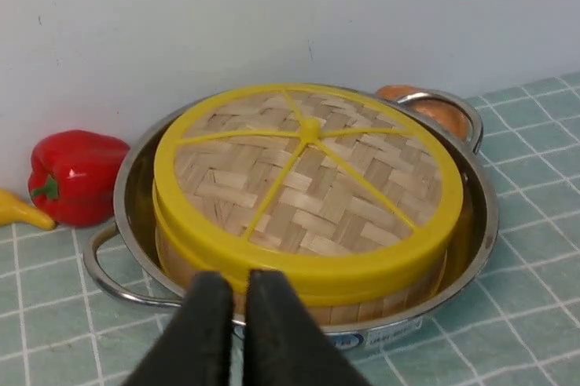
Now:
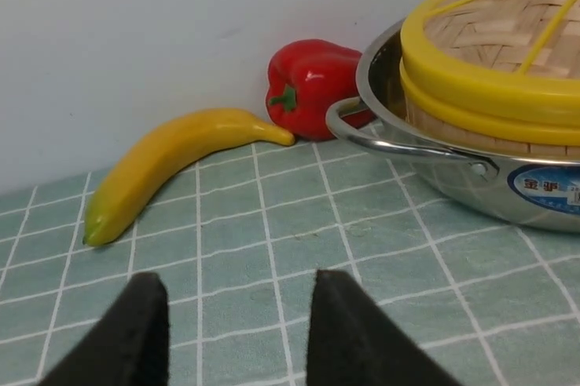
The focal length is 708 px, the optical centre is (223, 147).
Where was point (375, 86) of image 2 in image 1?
[129, 204]
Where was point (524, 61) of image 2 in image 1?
[249, 225]
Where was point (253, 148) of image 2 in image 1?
[13, 230]
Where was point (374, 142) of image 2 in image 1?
[121, 294]
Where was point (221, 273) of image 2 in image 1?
out of view
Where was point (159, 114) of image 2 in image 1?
out of view
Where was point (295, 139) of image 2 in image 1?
[56, 224]
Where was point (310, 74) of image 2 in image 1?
[72, 173]
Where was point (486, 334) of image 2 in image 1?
out of view
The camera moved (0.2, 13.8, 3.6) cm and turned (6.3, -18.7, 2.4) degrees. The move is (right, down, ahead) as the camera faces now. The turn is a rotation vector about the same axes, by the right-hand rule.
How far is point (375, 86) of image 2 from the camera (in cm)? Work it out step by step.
In image 1: (129, 204)
Lens distortion: small
With the camera's turn undone = (129, 204) rotated by (-6.3, 18.7, -2.4) degrees = (367, 284)
Disparity in y = 284 - 86 = 198 px
Pixels from centre = 284 - 147 = 137 px
Depth = (focal length × move down - pixels from centre × move ahead) / disparity = (708 × 13.8 - 137 × 3.6) / 198 = (9770.4 - 493.2) / 198 = 9277.2 / 198 = 46.9 cm
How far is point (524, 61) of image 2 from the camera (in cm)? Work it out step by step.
In image 1: (249, 225)
Lens distortion: small
With the camera's turn undone = (249, 225) rotated by (-6.3, 18.7, -2.4) degrees = (501, 308)
Disparity in y = 308 - 61 = 247 px
Pixels from centre = 308 - 147 = 161 px
Depth = (focal length × move down - pixels from centre × move ahead) / disparity = (708 × 13.8 - 161 × 3.6) / 247 = (9770.4 - 579.6) / 247 = 9190.8 / 247 = 37.2 cm
